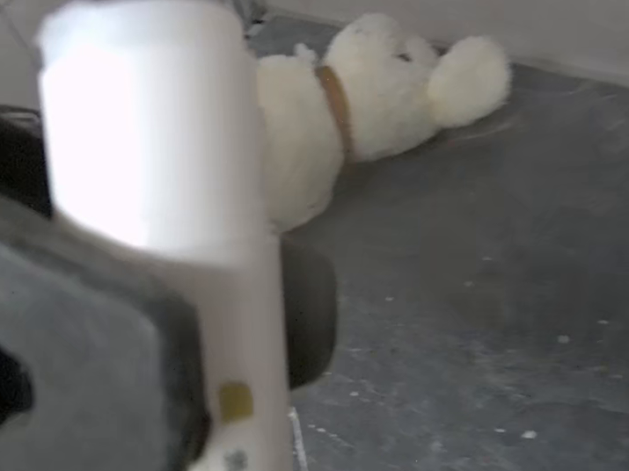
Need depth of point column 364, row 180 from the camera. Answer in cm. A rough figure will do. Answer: Its depth is about 56 cm.
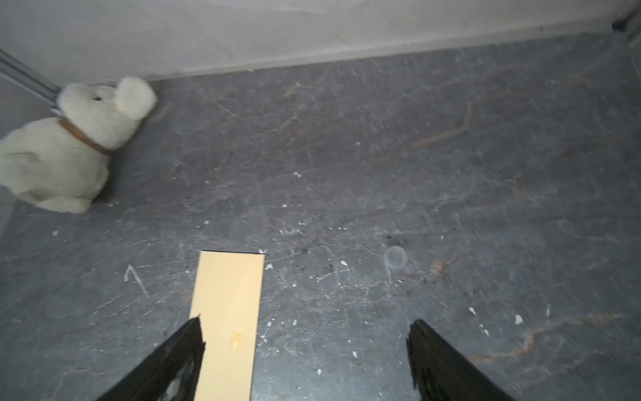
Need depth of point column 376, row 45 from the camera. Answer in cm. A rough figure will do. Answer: Its depth is about 41 cm.
